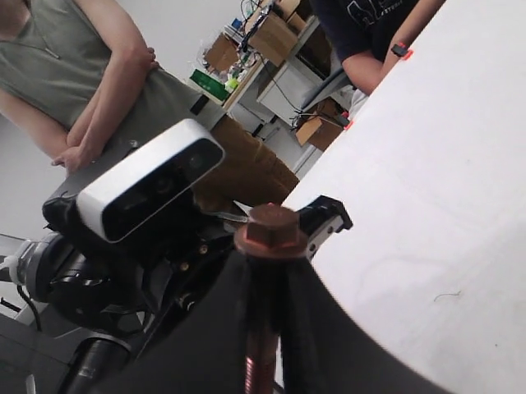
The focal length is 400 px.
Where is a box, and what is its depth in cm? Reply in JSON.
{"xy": [318, 130], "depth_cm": 183.2}
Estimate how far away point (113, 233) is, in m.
0.172
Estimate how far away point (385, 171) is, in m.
0.434
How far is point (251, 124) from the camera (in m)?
3.048
